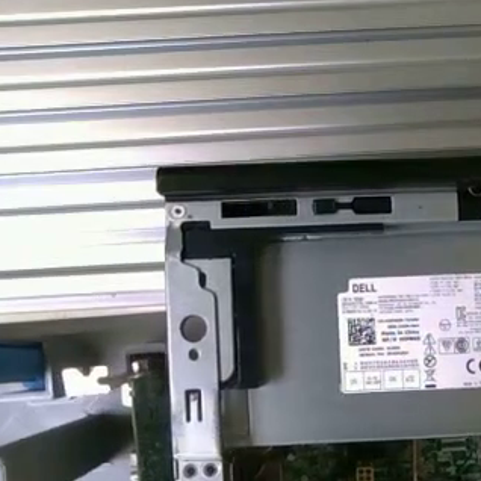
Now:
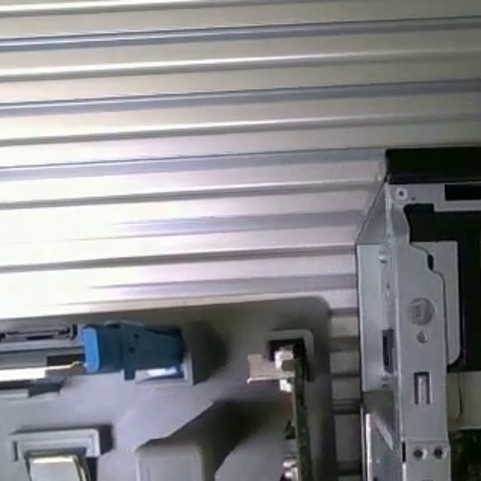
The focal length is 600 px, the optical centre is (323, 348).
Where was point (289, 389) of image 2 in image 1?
[130, 403]
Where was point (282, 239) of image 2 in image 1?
[157, 253]
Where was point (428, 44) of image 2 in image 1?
[303, 59]
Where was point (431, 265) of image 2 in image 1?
[203, 282]
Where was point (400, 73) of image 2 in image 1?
[274, 87]
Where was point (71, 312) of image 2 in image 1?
out of view
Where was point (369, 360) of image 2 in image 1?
hidden
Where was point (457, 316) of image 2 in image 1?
[231, 334]
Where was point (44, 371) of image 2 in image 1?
out of view
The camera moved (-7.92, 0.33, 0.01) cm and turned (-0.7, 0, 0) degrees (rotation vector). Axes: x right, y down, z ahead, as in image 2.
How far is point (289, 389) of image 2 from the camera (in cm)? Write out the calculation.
Match in image 1: (130, 403)
Lens distortion: small
Without the rotation = (130, 403) rotated by (0.7, 0, 0) degrees = (130, 396)
Shift in x = 130 - 289 = -159 px
Pixels from centre = 130 - 323 = -193 px
Depth = (focal length × move right - pixels from centre × move ahead) / shift = (600 × (-7.92) - (-193) × 0.01) / (-159) = (-4752 - (-1.93)) / (-159) = -4750.07 / (-159) = 29.9 cm
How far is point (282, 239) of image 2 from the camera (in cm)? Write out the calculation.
Match in image 1: (157, 253)
Lens distortion: small
Without the rotation = (157, 253) rotated by (0.7, 0, 0) degrees = (157, 245)
Shift in x = 157 - 282 = -125 px
Pixels from centre = 157 - 323 = -166 px
Depth = (focal length × move right - pixels from centre × move ahead) / shift = (600 × (-7.92) - (-166) × 0.01) / (-125) = (-4752 - (-1.66)) / (-125) = -4750.34 / (-125) = 38.0 cm
